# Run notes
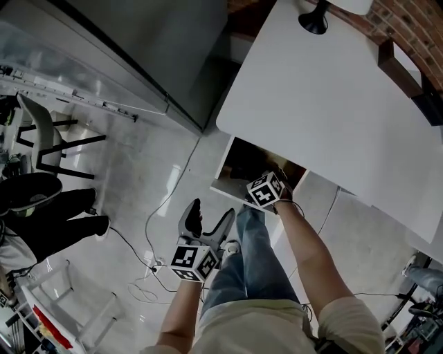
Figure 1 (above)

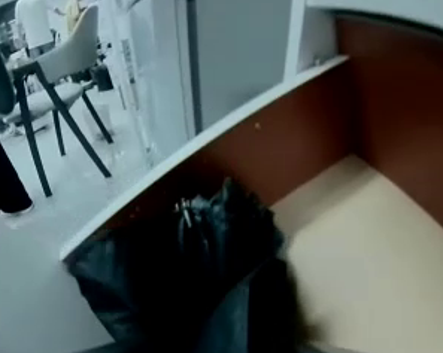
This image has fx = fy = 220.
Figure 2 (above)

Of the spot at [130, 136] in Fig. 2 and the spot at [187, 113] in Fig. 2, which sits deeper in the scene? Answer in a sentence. My answer is the spot at [130, 136] in Fig. 2.
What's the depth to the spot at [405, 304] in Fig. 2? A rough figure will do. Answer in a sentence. The spot at [405, 304] in Fig. 2 sits about 0.12m away.
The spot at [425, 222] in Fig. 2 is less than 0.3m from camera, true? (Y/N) Y
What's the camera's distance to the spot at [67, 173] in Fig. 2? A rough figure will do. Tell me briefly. 1.25m.
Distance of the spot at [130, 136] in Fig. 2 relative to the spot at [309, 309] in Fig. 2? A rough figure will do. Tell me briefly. ~1.57m
